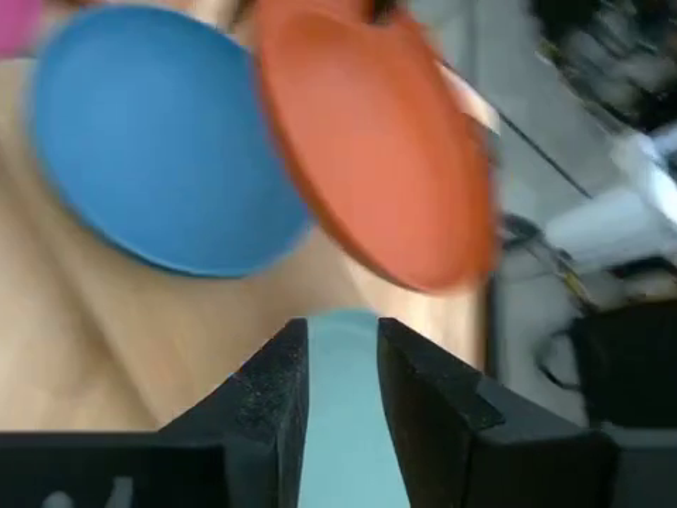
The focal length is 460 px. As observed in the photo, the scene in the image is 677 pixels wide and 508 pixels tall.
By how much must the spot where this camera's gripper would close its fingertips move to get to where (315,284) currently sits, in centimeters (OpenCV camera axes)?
(-2.1, 0.5, 25.1)

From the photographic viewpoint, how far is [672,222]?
2.24m

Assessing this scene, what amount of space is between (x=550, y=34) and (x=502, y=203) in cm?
228.1

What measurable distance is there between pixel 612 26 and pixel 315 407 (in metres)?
4.57

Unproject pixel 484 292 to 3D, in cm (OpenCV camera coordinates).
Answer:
(18.1, 4.8, 58.3)

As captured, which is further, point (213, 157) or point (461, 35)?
point (461, 35)

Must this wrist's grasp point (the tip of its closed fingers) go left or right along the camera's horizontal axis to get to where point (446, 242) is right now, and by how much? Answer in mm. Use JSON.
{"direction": "right", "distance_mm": 67}

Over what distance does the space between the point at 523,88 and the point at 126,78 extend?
3.43m

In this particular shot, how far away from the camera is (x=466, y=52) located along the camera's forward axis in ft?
9.32

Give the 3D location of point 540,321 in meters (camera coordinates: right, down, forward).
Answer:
(0.957, 0.319, 2.236)

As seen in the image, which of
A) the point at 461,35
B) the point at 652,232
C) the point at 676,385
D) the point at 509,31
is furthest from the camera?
the point at 509,31

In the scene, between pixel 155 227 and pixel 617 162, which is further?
pixel 617 162

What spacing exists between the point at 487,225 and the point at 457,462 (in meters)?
0.27

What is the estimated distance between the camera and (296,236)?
1.036ft

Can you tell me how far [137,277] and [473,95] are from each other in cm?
67.0

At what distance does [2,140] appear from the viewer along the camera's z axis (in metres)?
0.25

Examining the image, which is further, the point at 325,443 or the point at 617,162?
the point at 617,162

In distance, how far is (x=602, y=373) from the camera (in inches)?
83.58

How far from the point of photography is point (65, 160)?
0.786 ft

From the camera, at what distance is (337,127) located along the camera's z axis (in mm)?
270

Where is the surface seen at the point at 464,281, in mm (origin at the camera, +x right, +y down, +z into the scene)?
(75, 16, 279)

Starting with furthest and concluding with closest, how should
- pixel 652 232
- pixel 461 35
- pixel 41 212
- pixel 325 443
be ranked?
1. pixel 461 35
2. pixel 652 232
3. pixel 325 443
4. pixel 41 212

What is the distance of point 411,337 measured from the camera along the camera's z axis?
0.09 m

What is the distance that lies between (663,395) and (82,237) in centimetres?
233.6

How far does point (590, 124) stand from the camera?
150.76 inches

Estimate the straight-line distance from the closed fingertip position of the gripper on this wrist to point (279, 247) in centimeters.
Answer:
20.3

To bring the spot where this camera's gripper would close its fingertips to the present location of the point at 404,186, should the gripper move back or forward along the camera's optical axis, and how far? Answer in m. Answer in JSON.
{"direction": "forward", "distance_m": 0.187}
